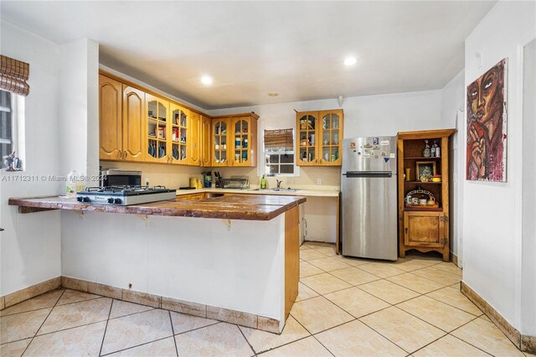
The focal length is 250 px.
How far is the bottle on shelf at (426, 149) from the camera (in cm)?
374.4
